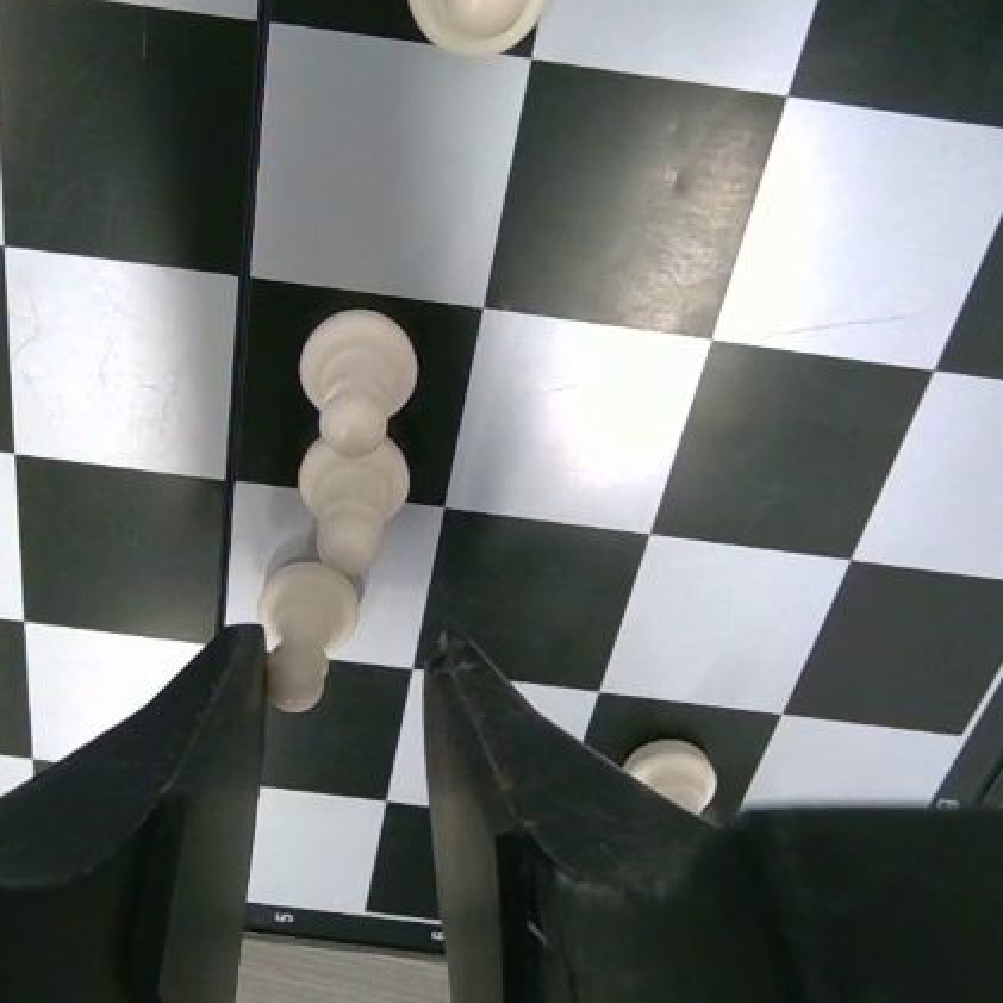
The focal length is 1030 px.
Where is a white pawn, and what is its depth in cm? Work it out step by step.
Pixel: (360, 370)
Opposite edges: (319, 430), (389, 319)
Apparent span = √((389 - 319)² + (430 - 319)²) = 131 px
Physical span ≈ 1.8 cm
Distance from the camera = focal length · physical span / apparent span = 1030 · 1.8 / 131 = 14.2 cm
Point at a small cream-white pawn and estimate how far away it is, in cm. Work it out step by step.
Pixel: (684, 763)
Opposite edges: (641, 746), (712, 794)
Apparent span = √((712 - 641)² + (794 - 746)²) = 86 px
Physical span ≈ 1.5 cm
Distance from the camera = focal length · physical span / apparent span = 1030 · 1.5 / 86 = 18.0 cm
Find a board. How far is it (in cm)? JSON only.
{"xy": [844, 298], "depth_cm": 13.6}
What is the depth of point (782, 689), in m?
0.17
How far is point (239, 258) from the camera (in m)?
0.14
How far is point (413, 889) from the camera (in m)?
0.20
